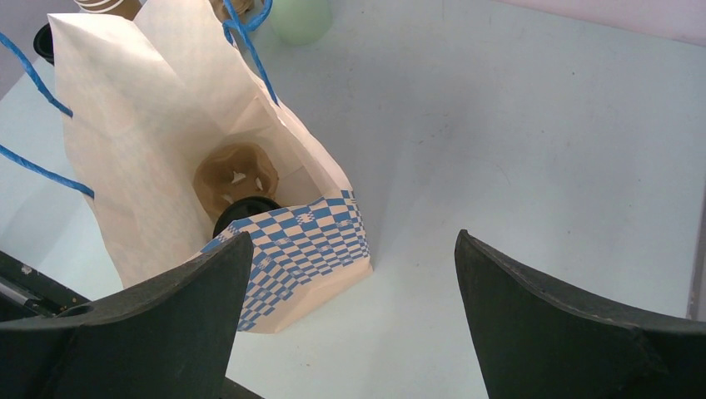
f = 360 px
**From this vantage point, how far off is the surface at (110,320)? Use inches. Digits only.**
2.5

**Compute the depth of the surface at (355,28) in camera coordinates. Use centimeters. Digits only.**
62.4

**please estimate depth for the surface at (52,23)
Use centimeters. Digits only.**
29.4

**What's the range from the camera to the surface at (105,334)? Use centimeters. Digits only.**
6.1

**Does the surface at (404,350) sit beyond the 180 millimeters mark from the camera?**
yes

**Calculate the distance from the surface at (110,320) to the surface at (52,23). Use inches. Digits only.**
13.9

